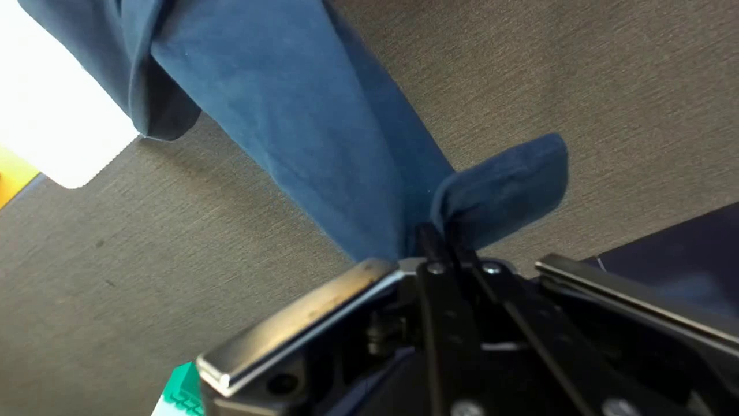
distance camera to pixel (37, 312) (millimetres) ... 1992
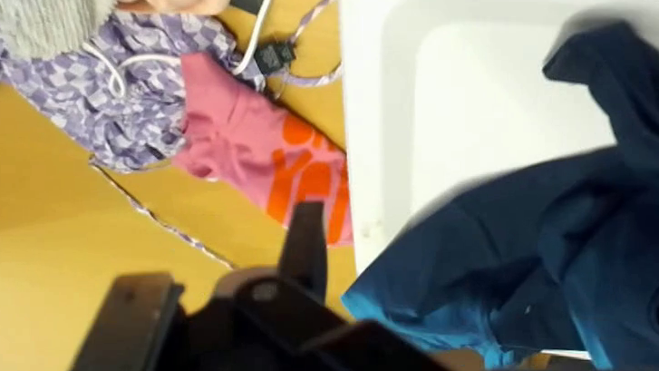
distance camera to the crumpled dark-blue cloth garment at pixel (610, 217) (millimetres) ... 388
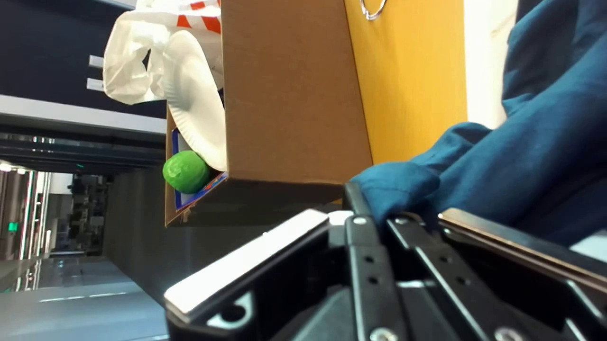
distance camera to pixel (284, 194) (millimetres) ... 535
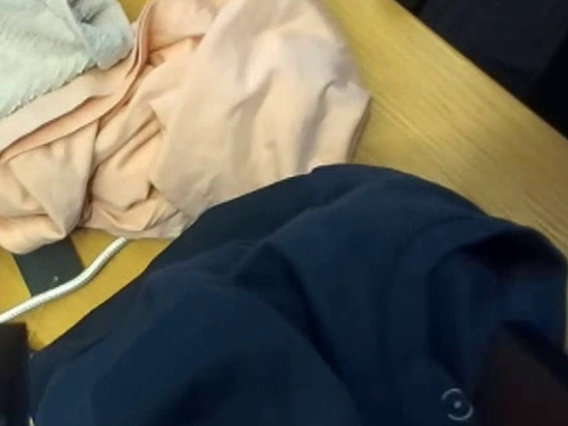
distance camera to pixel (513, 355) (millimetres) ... 162
